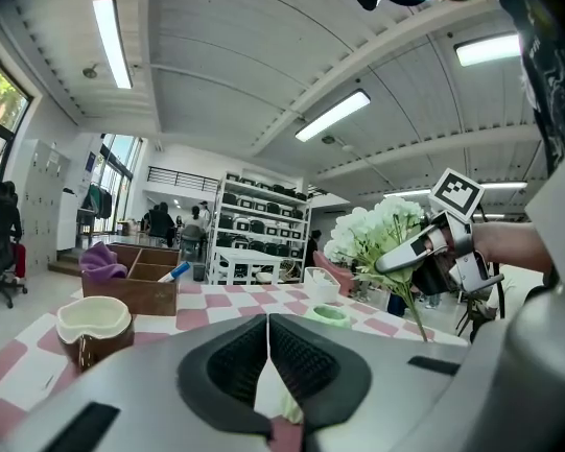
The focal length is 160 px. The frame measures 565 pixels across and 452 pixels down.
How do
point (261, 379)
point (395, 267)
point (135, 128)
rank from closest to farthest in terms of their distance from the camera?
point (261, 379), point (395, 267), point (135, 128)

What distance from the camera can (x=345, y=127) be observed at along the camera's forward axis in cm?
232.8

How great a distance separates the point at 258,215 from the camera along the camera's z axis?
3.10m

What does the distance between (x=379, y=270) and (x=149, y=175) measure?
697.2 centimetres

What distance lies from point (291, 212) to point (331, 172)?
152.6 cm

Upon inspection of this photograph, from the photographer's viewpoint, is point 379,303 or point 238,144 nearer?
point 379,303

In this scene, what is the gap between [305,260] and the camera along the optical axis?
345.3 cm

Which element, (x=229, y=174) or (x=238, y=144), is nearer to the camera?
(x=229, y=174)

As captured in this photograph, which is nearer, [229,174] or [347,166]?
[229,174]

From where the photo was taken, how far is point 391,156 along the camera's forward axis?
260.3 cm

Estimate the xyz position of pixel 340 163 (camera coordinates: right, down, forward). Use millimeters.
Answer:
(1373, -1467, 3515)

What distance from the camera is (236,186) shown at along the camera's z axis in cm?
273.5

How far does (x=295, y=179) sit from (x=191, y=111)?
279.8cm

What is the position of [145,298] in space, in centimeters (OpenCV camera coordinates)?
(-25.1, 13.1, 21.0)

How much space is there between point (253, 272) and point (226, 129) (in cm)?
268.0

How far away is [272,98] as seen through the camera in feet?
6.24

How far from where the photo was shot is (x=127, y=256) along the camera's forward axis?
0.27m

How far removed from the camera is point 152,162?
459.8 centimetres

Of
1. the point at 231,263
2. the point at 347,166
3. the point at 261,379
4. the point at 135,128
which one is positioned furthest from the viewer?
the point at 347,166

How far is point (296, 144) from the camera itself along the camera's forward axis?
118.71 inches

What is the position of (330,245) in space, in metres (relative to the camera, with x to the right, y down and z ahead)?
(0.089, 0.036, 0.287)

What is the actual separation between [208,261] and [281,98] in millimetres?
2851

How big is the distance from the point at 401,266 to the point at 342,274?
7.533 feet
